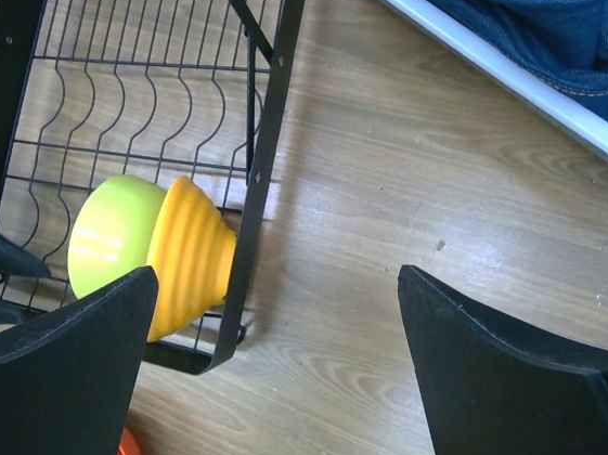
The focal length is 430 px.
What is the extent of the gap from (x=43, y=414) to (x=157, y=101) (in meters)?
0.383

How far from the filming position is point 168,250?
269 mm

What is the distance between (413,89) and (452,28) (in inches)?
4.20

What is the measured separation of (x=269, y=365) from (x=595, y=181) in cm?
29.9

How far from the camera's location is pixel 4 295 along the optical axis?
1.427ft

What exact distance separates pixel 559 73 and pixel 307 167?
0.202 m

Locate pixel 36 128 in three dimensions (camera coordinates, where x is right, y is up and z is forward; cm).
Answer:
(-28.9, 10.7, 44.5)

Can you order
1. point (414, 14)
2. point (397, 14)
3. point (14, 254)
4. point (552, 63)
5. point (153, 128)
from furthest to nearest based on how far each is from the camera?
point (153, 128) > point (397, 14) > point (14, 254) > point (414, 14) > point (552, 63)

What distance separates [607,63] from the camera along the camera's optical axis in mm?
223

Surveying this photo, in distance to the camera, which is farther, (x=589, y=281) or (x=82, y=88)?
(x=82, y=88)

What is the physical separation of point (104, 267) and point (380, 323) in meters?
0.216

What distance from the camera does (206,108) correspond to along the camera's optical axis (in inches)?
15.88

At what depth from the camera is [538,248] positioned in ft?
1.088

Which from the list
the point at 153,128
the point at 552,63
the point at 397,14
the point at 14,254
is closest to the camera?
the point at 552,63

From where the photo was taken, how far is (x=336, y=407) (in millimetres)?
354

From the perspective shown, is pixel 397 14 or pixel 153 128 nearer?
pixel 397 14

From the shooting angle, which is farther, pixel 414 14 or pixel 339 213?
pixel 339 213

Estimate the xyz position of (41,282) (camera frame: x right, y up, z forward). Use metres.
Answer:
(-0.269, -0.056, 0.426)

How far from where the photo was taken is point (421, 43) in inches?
14.39

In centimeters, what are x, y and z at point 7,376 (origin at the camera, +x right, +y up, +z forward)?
(-5.1, -2.6, 7.1)

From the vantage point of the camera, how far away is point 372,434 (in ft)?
1.134

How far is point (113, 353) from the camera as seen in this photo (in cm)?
11.3

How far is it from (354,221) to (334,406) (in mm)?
155
